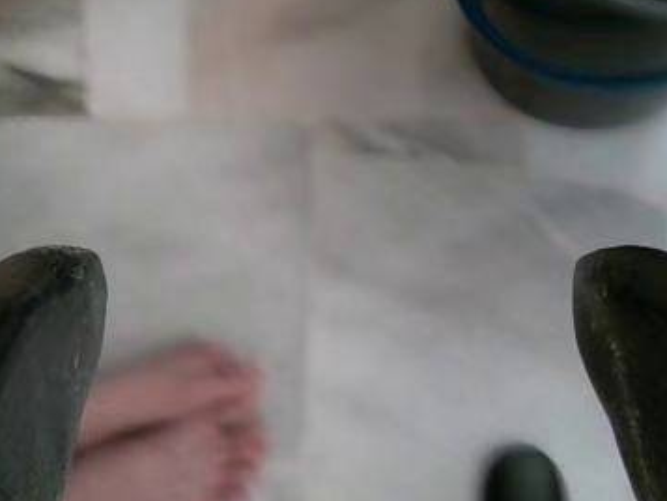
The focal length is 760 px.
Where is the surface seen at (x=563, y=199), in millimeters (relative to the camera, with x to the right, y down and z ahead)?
(209, -47, 709)

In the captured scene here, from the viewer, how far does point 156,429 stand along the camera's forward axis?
648 mm

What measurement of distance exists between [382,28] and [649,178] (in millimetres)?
293

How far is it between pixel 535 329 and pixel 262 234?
0.260m

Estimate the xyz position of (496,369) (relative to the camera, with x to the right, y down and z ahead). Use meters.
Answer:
(0.141, 0.103, 0.679)

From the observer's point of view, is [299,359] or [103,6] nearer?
[299,359]

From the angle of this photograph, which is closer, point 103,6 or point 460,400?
point 460,400

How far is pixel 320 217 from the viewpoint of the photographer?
28.29 inches

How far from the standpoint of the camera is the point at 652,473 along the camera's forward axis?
86 mm

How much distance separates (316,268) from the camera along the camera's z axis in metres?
0.707

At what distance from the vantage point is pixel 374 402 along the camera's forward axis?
2.227ft

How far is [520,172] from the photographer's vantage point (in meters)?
0.718

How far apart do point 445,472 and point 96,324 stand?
603mm

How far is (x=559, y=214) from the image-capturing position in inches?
27.78

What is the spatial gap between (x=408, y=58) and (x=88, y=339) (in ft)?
2.309

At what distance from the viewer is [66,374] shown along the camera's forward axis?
86 millimetres

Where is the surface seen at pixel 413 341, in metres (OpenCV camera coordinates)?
(0.071, 0.081, 0.688)

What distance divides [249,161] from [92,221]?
16.7 cm

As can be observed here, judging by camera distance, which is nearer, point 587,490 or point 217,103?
point 587,490

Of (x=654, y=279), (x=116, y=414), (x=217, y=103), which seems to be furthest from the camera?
(x=217, y=103)

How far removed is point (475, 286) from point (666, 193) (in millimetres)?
193

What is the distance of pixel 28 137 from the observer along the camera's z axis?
77.3cm

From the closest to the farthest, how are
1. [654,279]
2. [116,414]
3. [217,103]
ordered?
[654,279] → [116,414] → [217,103]
